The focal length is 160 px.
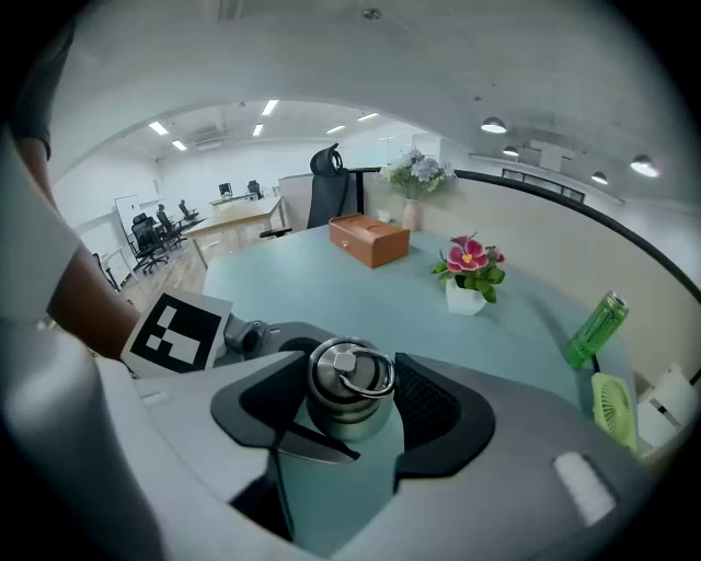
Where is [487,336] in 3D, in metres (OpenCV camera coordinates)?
(0.250, 0.116, 0.241)

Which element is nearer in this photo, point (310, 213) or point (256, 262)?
point (256, 262)

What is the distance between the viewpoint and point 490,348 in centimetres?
22.1

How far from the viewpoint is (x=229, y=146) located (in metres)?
3.253

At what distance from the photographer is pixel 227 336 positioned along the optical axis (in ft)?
0.331

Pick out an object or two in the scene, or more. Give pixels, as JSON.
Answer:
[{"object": "steel ring-topped lid", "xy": [348, 373]}]

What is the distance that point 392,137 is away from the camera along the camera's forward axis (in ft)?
13.474

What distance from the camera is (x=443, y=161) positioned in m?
0.453

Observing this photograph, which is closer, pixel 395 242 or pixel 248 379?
pixel 248 379

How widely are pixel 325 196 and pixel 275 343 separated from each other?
97.7 centimetres

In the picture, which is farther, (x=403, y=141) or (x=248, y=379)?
(x=403, y=141)

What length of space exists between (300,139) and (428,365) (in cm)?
592.4

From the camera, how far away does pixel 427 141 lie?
3.775 meters

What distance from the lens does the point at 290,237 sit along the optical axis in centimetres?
66.9

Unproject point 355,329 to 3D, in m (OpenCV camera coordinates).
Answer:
(0.007, 0.098, 0.283)

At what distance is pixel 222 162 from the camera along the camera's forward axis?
3.396 m

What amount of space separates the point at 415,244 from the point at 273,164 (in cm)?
536.0

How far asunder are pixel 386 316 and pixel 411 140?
18.515 ft
